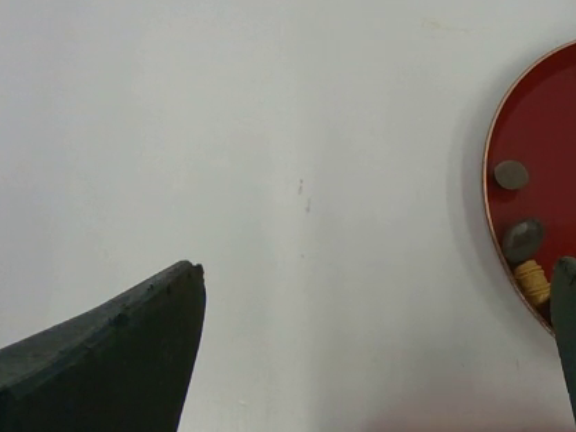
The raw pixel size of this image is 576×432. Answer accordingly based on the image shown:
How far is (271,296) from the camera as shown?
41.9 centimetres

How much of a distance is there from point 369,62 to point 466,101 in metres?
0.085

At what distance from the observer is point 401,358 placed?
398 millimetres

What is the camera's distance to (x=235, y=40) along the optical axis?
0.495 meters

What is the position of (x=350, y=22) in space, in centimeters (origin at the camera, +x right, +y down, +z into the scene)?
(5.3, -16.4, 49.8)

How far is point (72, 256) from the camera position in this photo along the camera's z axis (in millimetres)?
437

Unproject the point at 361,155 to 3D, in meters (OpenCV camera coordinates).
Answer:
(0.057, -0.047, 0.453)

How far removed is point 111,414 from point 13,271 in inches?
14.46

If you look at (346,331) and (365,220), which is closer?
(346,331)

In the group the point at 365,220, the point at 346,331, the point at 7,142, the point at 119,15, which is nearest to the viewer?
the point at 346,331

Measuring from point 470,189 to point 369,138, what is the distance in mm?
87

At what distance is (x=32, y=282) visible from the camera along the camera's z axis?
17.04 inches

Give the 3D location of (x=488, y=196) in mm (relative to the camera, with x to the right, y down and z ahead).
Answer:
(149, -14, 426)

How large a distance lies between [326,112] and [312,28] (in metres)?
0.082

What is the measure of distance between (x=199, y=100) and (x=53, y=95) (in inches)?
4.33

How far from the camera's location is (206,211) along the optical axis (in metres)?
0.443

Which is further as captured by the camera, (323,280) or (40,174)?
(40,174)

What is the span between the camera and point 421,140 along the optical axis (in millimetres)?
455

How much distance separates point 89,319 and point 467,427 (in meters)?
0.331

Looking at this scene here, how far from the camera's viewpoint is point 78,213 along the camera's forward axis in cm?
44.9

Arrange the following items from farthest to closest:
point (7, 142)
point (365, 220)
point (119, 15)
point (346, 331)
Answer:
point (119, 15) > point (7, 142) > point (365, 220) > point (346, 331)

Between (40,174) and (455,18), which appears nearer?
(40,174)

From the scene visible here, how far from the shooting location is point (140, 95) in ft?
1.579
